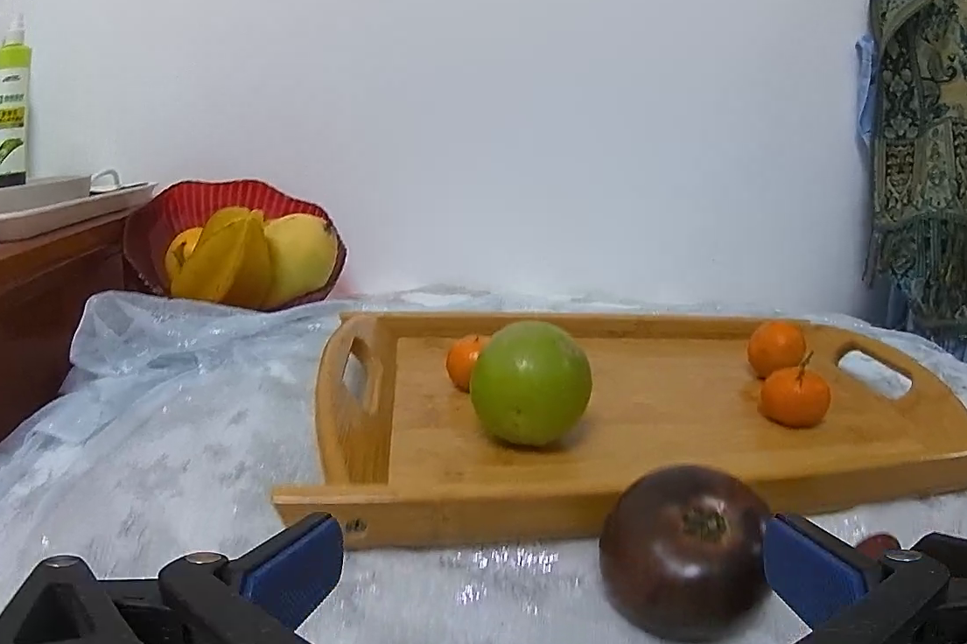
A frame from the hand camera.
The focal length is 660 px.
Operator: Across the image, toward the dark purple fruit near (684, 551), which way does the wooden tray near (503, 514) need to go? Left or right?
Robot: Right.
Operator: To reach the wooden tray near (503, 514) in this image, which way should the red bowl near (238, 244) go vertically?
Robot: Down.
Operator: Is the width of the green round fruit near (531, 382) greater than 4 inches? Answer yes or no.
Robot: No.
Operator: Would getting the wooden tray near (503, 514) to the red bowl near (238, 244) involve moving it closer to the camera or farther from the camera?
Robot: Farther.
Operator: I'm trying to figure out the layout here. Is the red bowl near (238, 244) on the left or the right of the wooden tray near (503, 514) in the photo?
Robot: Left.
